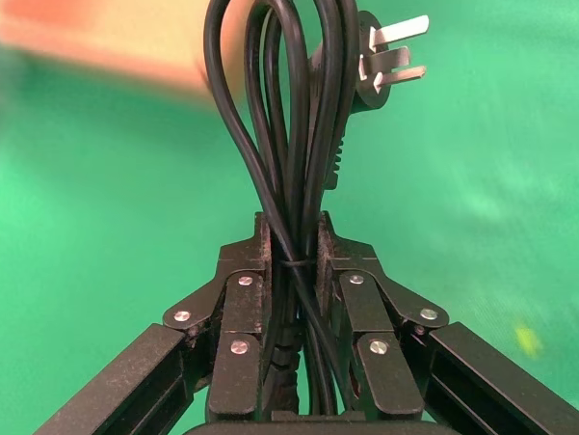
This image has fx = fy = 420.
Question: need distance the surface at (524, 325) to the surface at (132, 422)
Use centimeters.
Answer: 20.8 centimeters

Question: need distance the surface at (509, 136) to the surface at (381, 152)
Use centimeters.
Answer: 6.8 centimeters

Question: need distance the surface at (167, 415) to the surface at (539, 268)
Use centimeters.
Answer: 20.5 centimeters

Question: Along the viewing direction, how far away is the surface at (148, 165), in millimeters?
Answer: 293 millimeters

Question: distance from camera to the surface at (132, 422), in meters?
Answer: 0.084 meters

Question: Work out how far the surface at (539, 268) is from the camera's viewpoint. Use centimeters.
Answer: 22.4 centimeters

